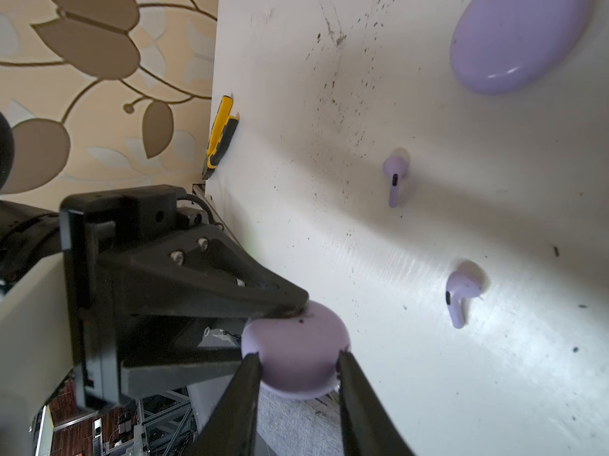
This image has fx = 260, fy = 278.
For the jaws to point directly at the loose case seen at (517, 43), the camera frame direction is up.
To bring the tool in line with the loose case seen at (517, 43), nudge it right.
Measured along the approach axis, the fingertips are short of the loose case seen at (517, 43) by 6.9 cm.
Distance from the claw tips to the held case seen at (296, 339) is estimated at 1.2 cm.
